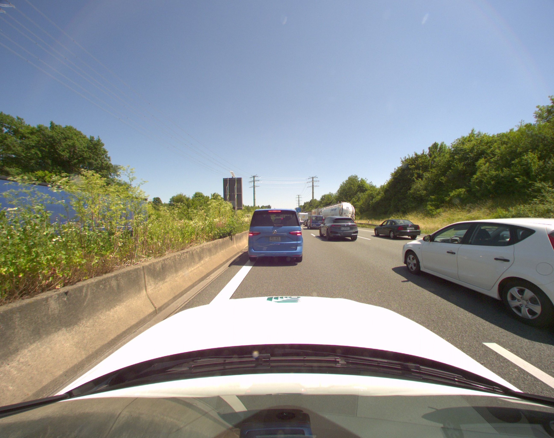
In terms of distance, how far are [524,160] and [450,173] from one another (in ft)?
29.2

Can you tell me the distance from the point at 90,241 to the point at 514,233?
6.47m

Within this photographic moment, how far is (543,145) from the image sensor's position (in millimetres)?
18303

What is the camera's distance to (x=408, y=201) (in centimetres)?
3367

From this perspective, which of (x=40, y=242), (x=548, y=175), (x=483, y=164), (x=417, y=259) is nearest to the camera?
(x=40, y=242)

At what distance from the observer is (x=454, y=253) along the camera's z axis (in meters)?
4.15

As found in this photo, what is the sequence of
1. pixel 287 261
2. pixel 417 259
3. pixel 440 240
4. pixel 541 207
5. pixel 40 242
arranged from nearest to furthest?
pixel 40 242 < pixel 440 240 < pixel 417 259 < pixel 287 261 < pixel 541 207

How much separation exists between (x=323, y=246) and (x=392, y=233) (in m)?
6.96

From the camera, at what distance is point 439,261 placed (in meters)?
4.57

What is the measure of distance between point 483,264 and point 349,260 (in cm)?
415

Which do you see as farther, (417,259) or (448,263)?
(417,259)

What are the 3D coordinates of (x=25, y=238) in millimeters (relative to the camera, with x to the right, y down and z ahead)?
(-2784, 223, 2260)

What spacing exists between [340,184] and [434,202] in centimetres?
4963

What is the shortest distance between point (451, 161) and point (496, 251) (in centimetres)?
3594

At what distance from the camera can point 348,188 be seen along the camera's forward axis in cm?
6834

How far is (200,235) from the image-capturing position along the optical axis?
22.2 feet

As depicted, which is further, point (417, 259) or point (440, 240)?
point (417, 259)

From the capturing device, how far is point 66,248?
240 cm

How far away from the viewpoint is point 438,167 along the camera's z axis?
104 feet

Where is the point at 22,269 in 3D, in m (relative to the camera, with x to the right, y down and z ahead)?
(-2.55, 0.50, 2.04)

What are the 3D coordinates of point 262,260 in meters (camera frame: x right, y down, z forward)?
(-0.64, 1.44, 7.02)

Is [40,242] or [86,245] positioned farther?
[86,245]

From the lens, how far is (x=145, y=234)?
4.23 meters
